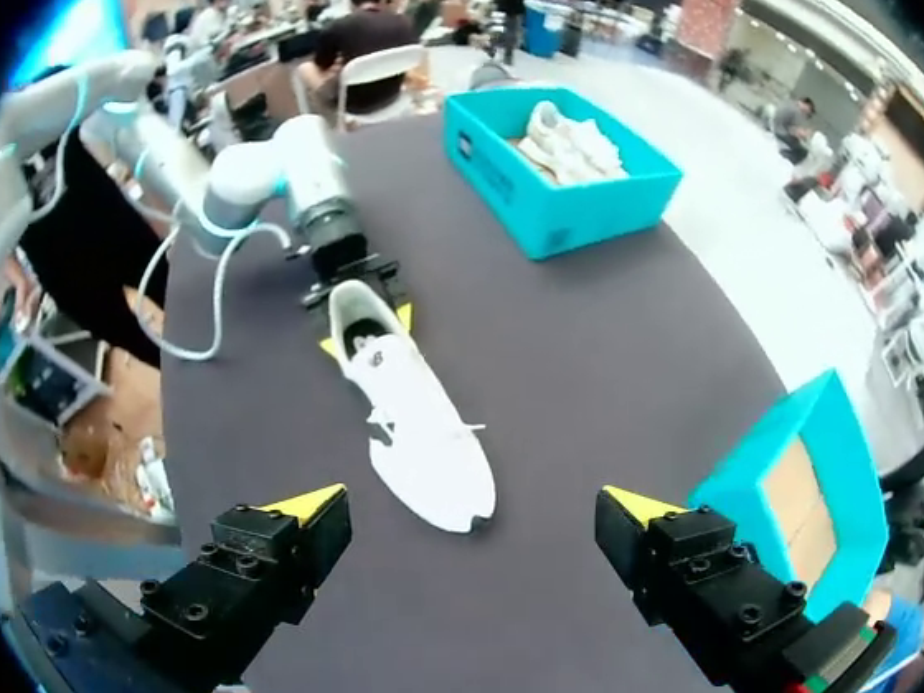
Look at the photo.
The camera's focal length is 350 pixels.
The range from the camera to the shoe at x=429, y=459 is 0.32 m.
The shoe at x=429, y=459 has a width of 0.09 m.
